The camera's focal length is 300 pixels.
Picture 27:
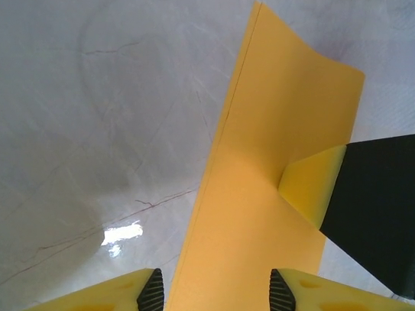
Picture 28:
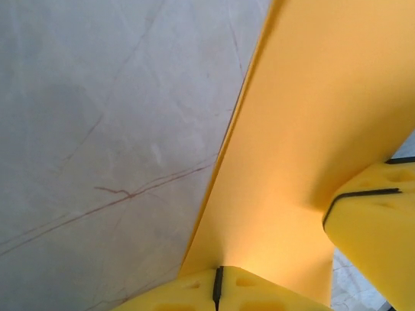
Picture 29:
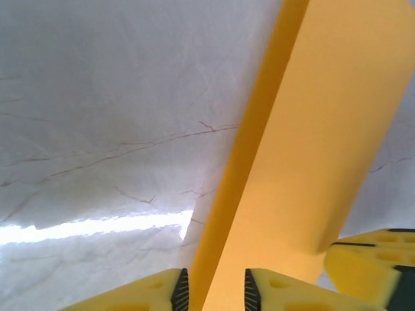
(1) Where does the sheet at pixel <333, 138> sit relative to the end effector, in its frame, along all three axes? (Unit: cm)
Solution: Right by 6.3 cm; up by 1.8 cm; forward by 8.1 cm
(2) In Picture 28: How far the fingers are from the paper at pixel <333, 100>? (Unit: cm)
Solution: ~6.7 cm
